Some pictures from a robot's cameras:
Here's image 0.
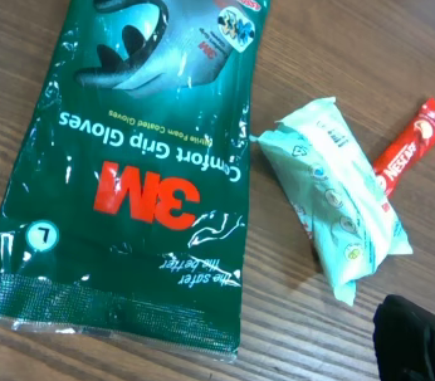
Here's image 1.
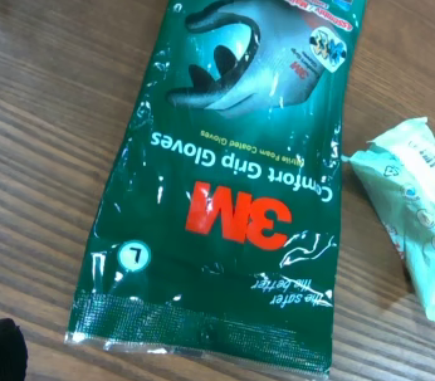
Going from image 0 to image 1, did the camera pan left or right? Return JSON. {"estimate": "left"}
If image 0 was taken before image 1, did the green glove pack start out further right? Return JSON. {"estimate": "no"}
